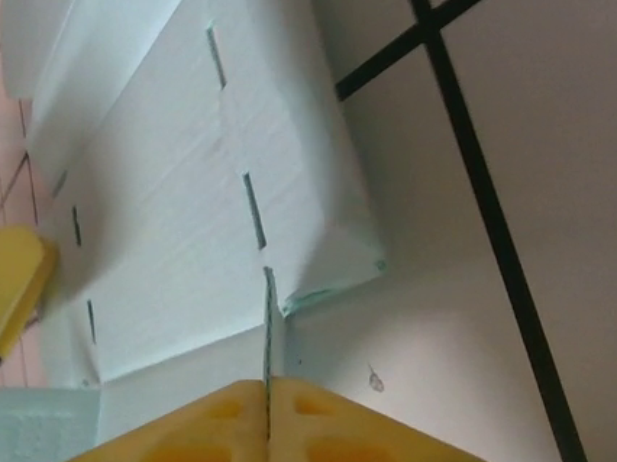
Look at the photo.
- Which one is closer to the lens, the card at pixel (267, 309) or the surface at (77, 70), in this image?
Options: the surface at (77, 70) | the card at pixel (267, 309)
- the card at pixel (267, 309)
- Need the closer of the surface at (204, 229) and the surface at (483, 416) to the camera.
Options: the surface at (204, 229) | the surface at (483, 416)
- the surface at (483, 416)
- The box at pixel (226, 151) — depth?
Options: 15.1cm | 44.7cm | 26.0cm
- 15.1cm
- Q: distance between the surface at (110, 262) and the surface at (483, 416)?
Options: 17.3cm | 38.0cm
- 17.3cm
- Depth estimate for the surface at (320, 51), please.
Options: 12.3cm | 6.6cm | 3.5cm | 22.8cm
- 12.3cm
